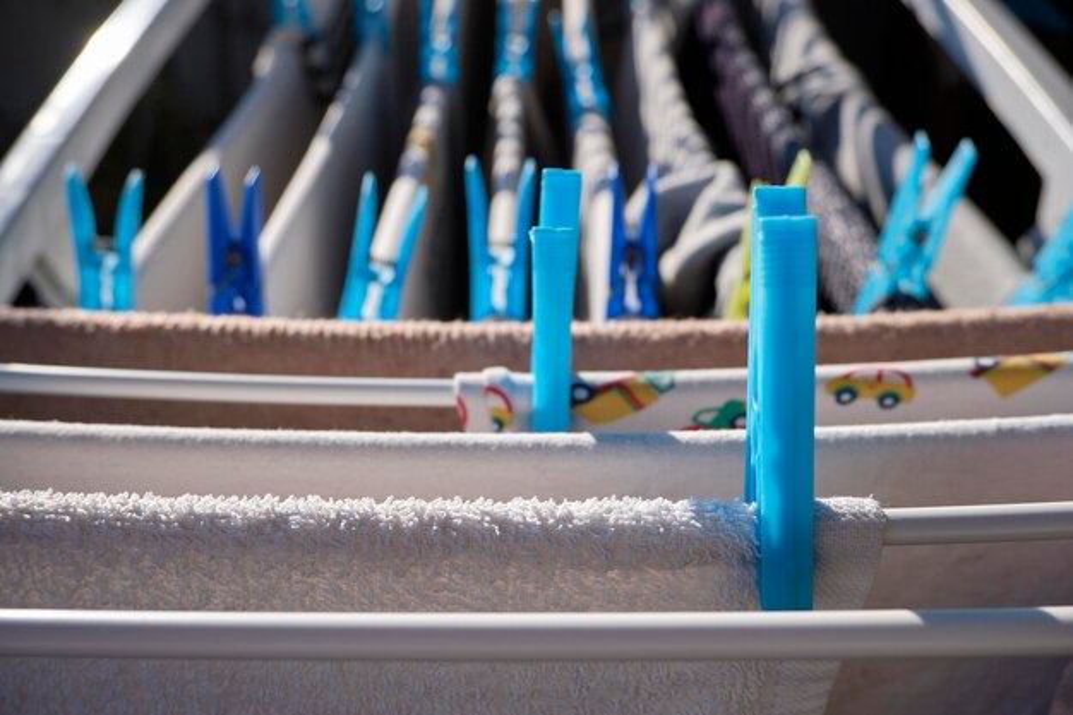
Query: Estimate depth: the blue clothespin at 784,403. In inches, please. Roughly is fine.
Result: approx. 11 inches
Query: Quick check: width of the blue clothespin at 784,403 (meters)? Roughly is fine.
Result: approx. 0.01 meters
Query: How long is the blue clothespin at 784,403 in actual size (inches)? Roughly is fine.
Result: approx. 3 inches
